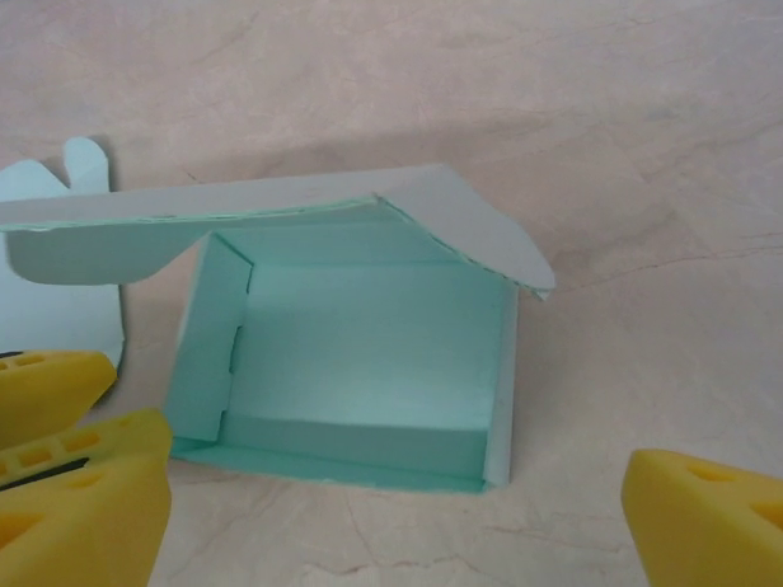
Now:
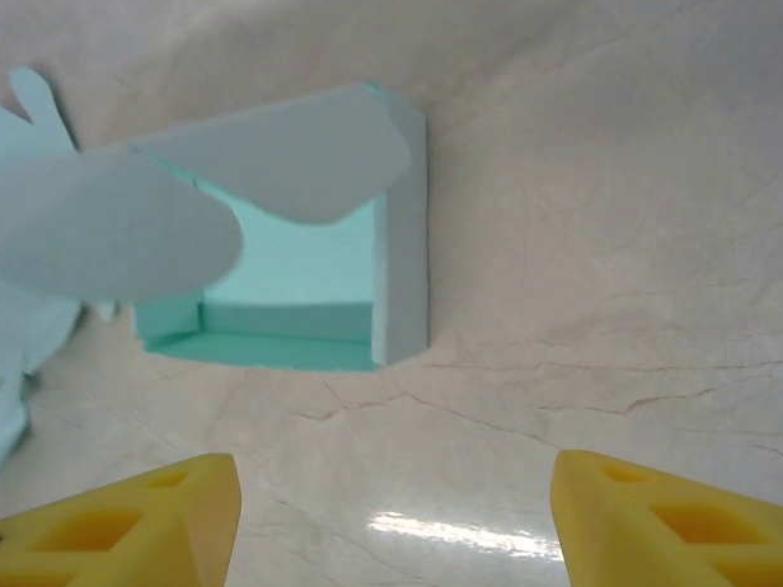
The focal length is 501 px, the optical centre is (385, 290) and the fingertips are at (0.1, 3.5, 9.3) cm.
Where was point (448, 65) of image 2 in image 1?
[548, 242]
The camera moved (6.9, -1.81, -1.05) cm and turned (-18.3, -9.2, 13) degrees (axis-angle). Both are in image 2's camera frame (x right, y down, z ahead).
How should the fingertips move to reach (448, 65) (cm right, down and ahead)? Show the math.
In image 1: (548, 242)
Lens distortion: small
Corrected for the turn = (548, 242) rotated by (18.3, 9.2, -13) degrees = (627, 6)
Shift in x = 627 - 448 = 179 px
Pixels from centre = 627 - 385 = 242 px
Depth = (focal length * move right - pixels from centre * move ahead) / shift = (501 * 6.9 - 242 * (-1.05)) / 179 = (3456.9 - (-254.1)) / 179 = 3711 / 179 = 20.7 cm
Right of the camera = (x - centre x) * depth / focal length = (448 - 385) * 20.7 / 501 = 2.6 cm
Down from the camera = (y - centre y) * depth / focal length = (65 - 290) * 20.7 / 501 = -9.3 cm
From the fingertips = (right, down, depth) - fingertips = (2.6, -9.3, 20.7) - (0.1, 3.5, 9.3) = (2.5, -12.8, 11.4) cm
If I closed now, would that point be between the fingertips? no
